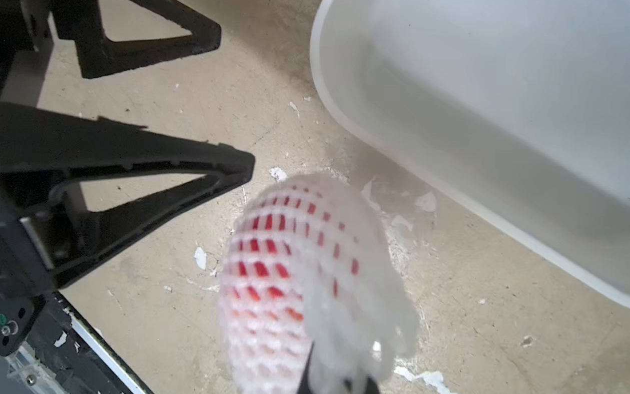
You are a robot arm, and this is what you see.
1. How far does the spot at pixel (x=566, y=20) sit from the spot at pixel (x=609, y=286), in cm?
about 15.0 centimetres
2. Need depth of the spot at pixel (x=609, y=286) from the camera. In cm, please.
about 16.2 centimetres
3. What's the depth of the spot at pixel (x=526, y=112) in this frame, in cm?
about 21.2 centimetres
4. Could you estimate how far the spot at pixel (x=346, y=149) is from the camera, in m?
about 0.252 metres
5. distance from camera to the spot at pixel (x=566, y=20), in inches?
about 7.7 inches
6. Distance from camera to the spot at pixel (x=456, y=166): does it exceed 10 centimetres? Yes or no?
yes
